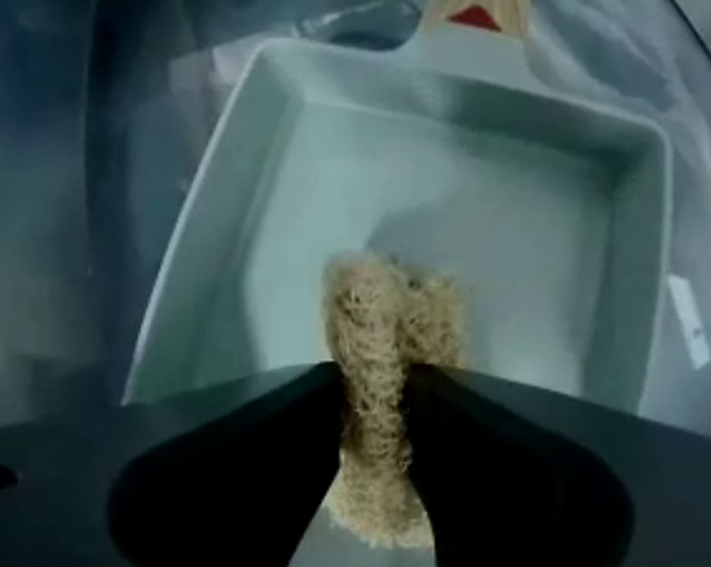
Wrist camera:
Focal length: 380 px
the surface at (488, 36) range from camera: 10.9 centimetres
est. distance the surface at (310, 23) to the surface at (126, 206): 13.0 centimetres
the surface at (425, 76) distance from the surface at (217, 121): 10.3 centimetres
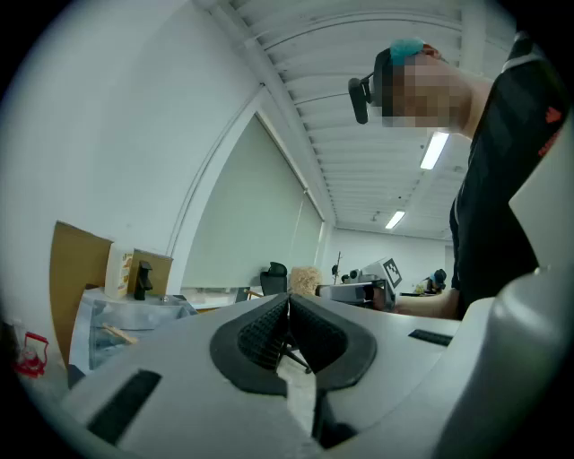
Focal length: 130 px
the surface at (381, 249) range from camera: 389.8 centimetres
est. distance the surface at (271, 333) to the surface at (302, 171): 256.7 centimetres
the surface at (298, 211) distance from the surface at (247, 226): 137.5 centimetres
